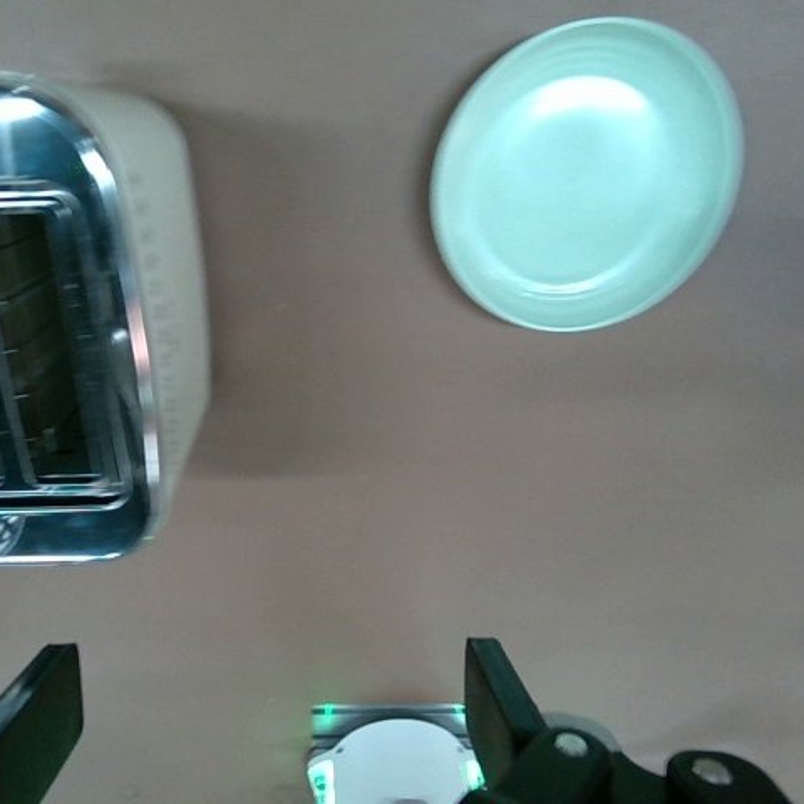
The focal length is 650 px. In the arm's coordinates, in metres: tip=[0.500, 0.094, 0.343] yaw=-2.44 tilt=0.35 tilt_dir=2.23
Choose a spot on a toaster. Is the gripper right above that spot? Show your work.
Toaster: at (51, 191)
Spot straight below the gripper: (309, 293)
Gap right in the picture ≈ -0.104 m
Gap up in the picture ≈ 0.095 m
Picture right, in the arm's axes = (cos(yaw), sin(yaw)) = (cos(-2.44), sin(-2.44)) = (-0.764, -0.645)
Picture up, in the arm's axes = (-sin(yaw), cos(yaw)) = (0.645, -0.764)
Move = gap right × picture right + gap up × picture up = -0.104 × (-0.764, -0.645) + 0.095 × (0.645, -0.764) = (0.141, -0.006) m
Goal = tip + move = (0.500, 0.094) + (0.141, -0.006) = (0.641, 0.088) m
Length of the move = √(0.141² + (-0.006)²) = 0.141 m
Lined up (within 0.02 m)? 0.141 ≥ 0.02, so no
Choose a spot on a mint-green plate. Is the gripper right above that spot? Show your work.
Mint-green plate: at (587, 171)
Spot straight below the gripper: (309, 293)
Gap right in the picture ≈ 0.192 m
Gap up in the picture ≈ 0.084 m
Picture right, in the arm's axes = (cos(yaw), sin(yaw)) = (cos(-2.44), sin(-2.44)) = (-0.764, -0.645)
Picture up, in the arm's axes = (-sin(yaw), cos(yaw)) = (0.645, -0.764)
Move = gap right × picture right + gap up × picture up = 0.192 × (-0.764, -0.645) + 0.084 × (0.645, -0.764) = (-0.093, -0.188) m
Goal = tip + move = (0.500, 0.094) + (-0.093, -0.188) = (0.407, -0.094) m
Length of the move = √((-0.093)² + (-0.188)²) = 0.210 m
Lined up (within 0.02 m)? 0.210 ≥ 0.02, so no
